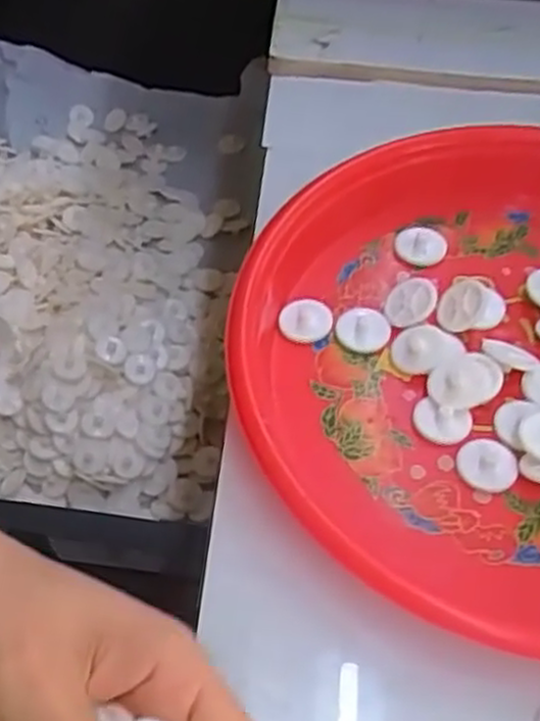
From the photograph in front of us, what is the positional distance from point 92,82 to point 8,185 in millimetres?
156

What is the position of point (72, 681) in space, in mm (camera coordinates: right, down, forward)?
(-51, 82, 187)

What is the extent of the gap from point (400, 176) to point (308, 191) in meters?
0.047

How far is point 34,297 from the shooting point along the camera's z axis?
544 mm

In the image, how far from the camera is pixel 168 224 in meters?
0.647

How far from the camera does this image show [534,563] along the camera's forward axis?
11.08 inches

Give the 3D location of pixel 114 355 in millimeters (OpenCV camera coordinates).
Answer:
(-102, -2, 501)

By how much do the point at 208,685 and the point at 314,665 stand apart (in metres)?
0.066

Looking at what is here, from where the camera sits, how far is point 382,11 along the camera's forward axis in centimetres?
48.7

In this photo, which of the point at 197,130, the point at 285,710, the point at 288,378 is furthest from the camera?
the point at 197,130

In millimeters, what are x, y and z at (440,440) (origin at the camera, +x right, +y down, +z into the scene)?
(65, 32, 308)

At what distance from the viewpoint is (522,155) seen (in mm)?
376

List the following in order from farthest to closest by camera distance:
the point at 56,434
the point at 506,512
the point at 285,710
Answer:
the point at 56,434, the point at 506,512, the point at 285,710

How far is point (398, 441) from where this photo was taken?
30.8 cm

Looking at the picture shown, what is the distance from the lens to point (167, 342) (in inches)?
21.00

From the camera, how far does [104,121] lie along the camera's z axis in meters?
0.718

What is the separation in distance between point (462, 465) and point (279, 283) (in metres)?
0.106

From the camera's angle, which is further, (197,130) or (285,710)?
(197,130)

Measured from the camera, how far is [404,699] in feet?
0.817

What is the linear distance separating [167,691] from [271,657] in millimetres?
69

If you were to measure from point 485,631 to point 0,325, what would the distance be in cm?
39.6

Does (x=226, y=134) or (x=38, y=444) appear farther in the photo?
(x=226, y=134)

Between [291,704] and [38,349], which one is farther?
[38,349]
